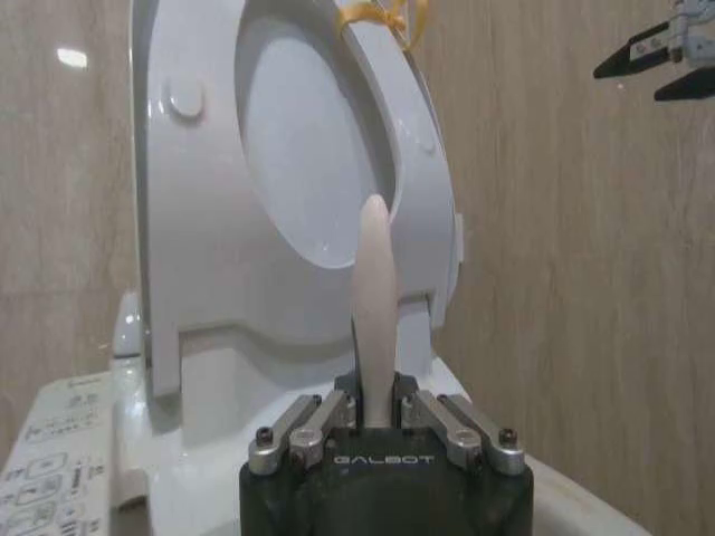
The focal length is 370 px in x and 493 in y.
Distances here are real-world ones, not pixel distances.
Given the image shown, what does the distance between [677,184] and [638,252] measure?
3.38 inches

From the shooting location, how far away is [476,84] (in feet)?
2.64

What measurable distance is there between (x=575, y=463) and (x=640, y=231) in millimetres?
313

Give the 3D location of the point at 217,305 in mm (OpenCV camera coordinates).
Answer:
(-135, 24, 349)

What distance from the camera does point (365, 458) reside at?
0.395 ft

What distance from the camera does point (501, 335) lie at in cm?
75.1

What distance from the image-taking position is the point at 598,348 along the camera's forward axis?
1.959 feet

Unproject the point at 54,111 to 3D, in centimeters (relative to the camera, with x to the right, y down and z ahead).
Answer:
(-43.7, -17.5, 52.1)

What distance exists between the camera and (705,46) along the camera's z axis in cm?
26.8

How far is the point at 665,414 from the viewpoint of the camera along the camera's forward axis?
1.704 feet

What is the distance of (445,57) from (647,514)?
2.585ft

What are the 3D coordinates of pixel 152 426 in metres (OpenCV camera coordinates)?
(-0.191, 0.108, 0.337)

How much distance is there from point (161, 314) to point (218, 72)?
0.610 feet

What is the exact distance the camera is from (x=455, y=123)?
33.71 inches

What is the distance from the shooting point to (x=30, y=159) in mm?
499

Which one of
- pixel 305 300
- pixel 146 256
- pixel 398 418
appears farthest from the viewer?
pixel 305 300

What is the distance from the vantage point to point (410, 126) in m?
0.48

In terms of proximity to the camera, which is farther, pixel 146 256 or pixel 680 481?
pixel 680 481

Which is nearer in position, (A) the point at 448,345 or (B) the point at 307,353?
(B) the point at 307,353

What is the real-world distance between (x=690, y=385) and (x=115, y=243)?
0.85 meters

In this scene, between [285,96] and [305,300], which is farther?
[285,96]

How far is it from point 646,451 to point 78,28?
99.1 centimetres

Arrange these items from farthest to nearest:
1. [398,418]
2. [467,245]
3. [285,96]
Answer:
[467,245] > [285,96] > [398,418]
